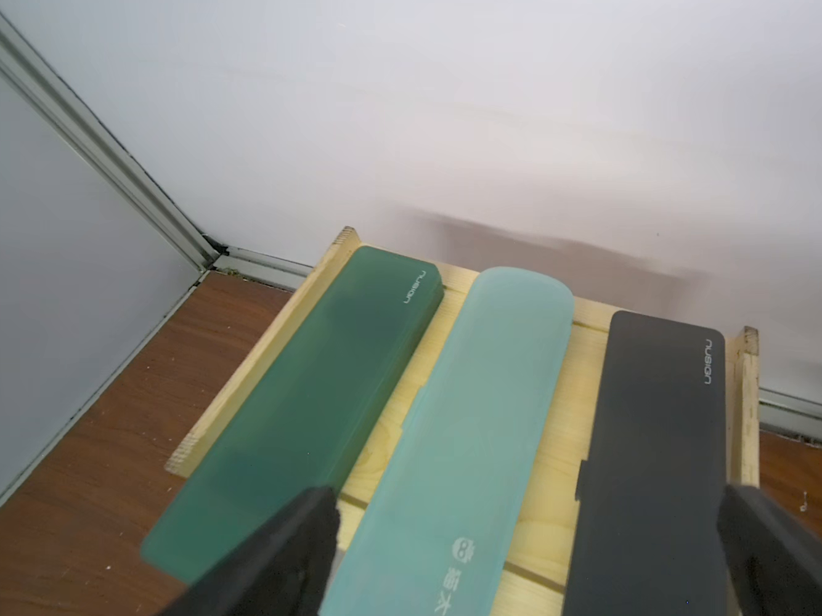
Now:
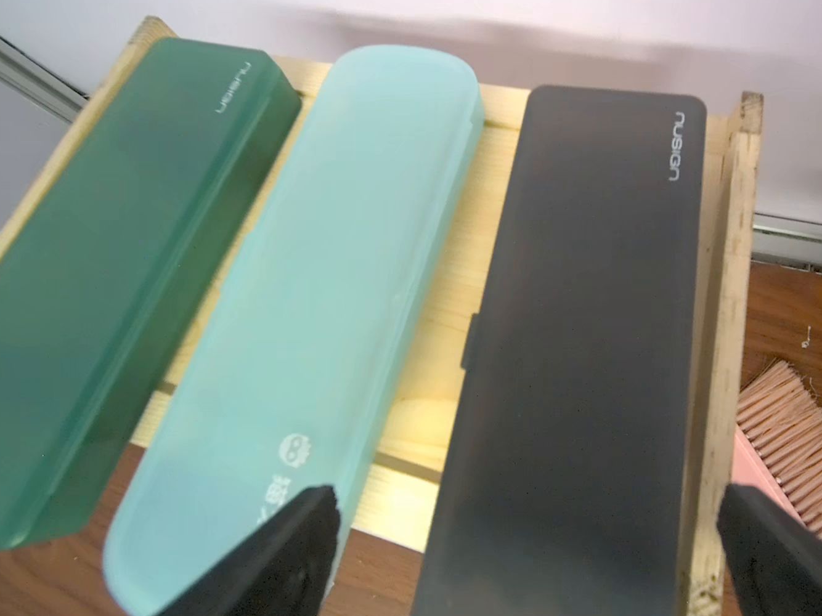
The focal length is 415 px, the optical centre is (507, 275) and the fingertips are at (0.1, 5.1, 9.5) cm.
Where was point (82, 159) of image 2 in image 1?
[307, 326]
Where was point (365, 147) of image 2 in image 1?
[498, 335]
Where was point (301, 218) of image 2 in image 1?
[459, 383]
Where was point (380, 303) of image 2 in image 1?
[514, 449]
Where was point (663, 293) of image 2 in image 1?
[698, 460]
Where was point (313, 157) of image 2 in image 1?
[469, 340]
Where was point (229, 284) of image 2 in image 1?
[407, 426]
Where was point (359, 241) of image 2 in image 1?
[499, 403]
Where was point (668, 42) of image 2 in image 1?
[686, 267]
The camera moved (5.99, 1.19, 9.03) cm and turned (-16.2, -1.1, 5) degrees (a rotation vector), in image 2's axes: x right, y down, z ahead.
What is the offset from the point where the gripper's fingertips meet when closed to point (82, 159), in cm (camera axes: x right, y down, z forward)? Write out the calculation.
Match in image 1: (307, 326)
Lens distortion: small
With the camera's turn undone = (307, 326) rotated by (16.2, 1.1, -5) degrees = (317, 225)
Shift in x = 317 - 82 = 235 px
Pixels from centre = 317 - 507 = -190 px
Depth = (focal length × move right - pixels from centre × move ahead) / shift = (415 × 5.99 - (-190) × 9.03) / 235 = (2485.85 - (-1715.7)) / 235 = 4201.55 / 235 = 17.9 cm
Right of the camera ≈ -18.4 cm
Down from the camera ≈ -4.7 cm
From the fingertips = (right, down, depth) - fingertips = (-18.4, -4.7, 17.9) - (0.1, 5.1, 9.5) = (-18.5, -9.8, 8.4) cm
If I closed now, would that point be between the fingertips? no
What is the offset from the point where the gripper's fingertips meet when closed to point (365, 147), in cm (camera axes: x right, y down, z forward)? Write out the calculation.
Match in image 1: (498, 335)
Lens distortion: small
With the camera's turn undone = (498, 335) rotated by (16.2, 1.1, -5) degrees = (506, 217)
Shift in x = 506 - 365 = 141 px
Pixels from centre = 506 - 507 = -1 px
Depth = (focal length × move right - pixels from centre × move ahead) / shift = (415 × 5.99 - (-1) × 9.03) / 141 = (2485.85 - (-9.03)) / 141 = 2494.88 / 141 = 17.7 cm
Right of the camera ≈ -6.1 cm
Down from the camera ≈ -5.1 cm
From the fingertips = (right, down, depth) - fingertips = (-6.1, -5.1, 17.7) - (0.1, 5.1, 9.5) = (-6.2, -10.2, 8.2) cm
If I closed now, would that point be between the fingertips? no
